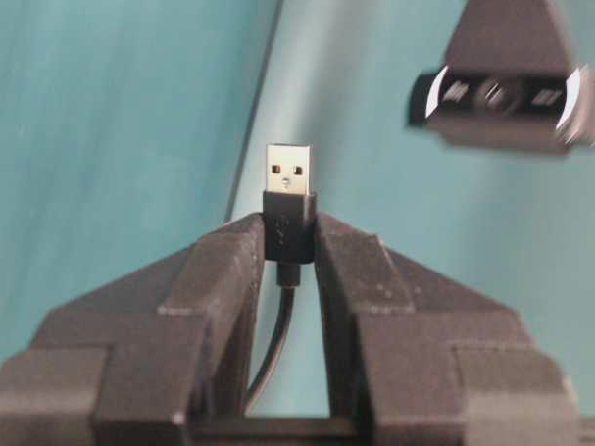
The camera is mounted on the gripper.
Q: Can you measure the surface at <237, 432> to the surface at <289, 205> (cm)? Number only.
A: 8.9
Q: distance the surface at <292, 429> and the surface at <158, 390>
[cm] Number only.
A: 1.6
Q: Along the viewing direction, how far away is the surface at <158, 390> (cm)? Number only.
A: 6.8
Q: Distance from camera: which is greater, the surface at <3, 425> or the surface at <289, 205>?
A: surface at <289, 205>
